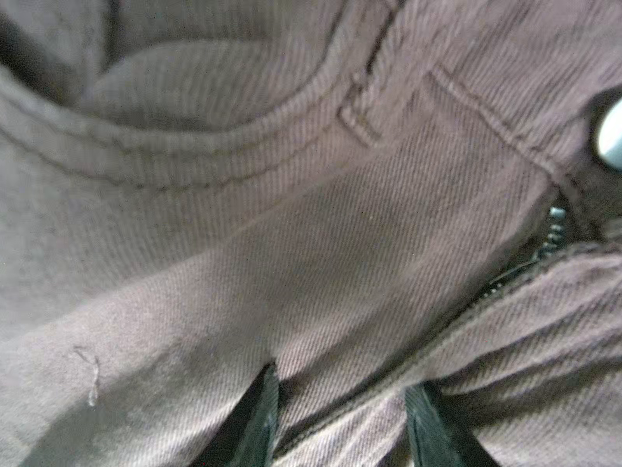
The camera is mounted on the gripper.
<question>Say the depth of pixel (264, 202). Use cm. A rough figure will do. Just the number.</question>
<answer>8</answer>
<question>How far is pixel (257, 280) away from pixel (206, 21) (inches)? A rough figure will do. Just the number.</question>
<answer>3</answer>
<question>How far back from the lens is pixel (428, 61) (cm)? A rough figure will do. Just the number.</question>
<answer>6</answer>
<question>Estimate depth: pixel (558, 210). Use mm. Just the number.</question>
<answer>67</answer>
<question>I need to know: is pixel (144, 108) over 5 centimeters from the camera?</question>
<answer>Yep.</answer>
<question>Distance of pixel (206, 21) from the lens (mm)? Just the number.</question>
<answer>72</answer>
